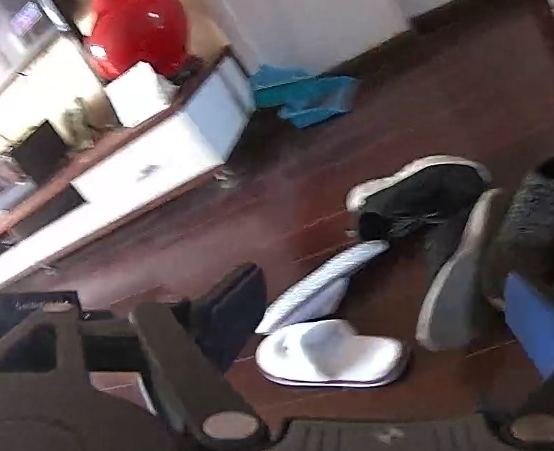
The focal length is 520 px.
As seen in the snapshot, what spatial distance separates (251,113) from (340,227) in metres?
0.870

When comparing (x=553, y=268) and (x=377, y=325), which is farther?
(x=377, y=325)

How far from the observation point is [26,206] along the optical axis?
6.365 feet

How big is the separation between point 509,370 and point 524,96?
0.667m

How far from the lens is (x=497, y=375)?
22.56 inches

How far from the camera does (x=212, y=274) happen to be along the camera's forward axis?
125.0 centimetres

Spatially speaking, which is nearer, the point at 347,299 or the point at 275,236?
the point at 347,299

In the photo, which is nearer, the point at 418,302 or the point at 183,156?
the point at 418,302

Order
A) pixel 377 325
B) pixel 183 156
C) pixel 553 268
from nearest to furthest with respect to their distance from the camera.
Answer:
pixel 553 268, pixel 377 325, pixel 183 156

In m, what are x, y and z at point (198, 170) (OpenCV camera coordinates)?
(-0.245, -0.164, 1.605)

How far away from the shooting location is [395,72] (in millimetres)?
1543

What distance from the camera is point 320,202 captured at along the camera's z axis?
3.916 ft

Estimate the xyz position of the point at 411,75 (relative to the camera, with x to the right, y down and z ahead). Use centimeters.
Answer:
(39.2, -44.1, 145.3)

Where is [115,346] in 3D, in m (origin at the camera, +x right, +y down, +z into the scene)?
(-0.029, 0.022, 0.088)

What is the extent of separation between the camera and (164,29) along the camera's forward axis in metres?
1.555

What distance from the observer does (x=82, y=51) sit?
1832 millimetres

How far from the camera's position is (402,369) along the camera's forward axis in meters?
0.681

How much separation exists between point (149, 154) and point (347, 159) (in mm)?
660

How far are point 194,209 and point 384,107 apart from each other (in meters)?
0.694

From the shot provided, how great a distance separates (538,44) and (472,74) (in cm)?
18.7

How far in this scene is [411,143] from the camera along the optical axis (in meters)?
1.141

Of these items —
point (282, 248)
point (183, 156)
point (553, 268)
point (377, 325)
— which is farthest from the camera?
point (183, 156)

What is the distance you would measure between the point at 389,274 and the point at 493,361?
28.8 centimetres
